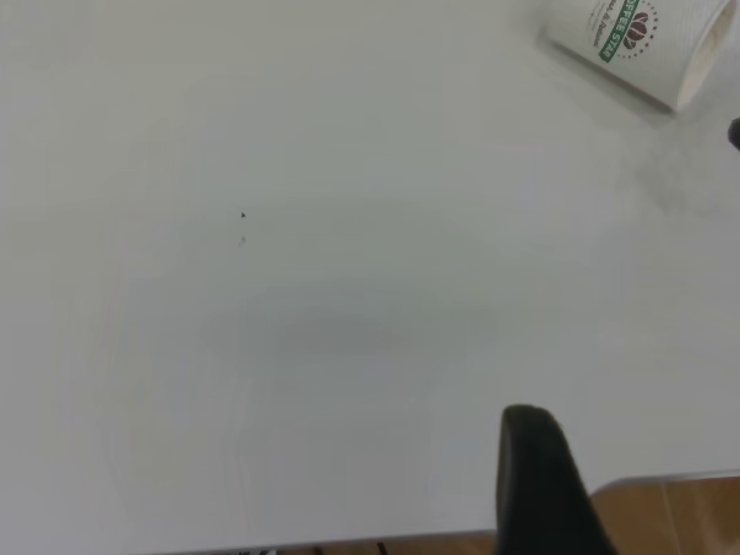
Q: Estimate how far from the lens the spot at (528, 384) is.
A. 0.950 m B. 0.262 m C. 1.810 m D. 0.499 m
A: D.
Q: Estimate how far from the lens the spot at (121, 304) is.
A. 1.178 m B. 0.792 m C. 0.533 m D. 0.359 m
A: C.
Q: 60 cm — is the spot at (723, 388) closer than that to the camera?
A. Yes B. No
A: A.
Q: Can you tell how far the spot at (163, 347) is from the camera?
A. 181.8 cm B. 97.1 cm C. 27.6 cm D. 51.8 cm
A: D.
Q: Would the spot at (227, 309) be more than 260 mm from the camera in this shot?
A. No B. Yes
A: B.
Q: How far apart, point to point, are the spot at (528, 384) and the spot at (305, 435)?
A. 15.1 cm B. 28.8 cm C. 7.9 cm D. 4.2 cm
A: A.
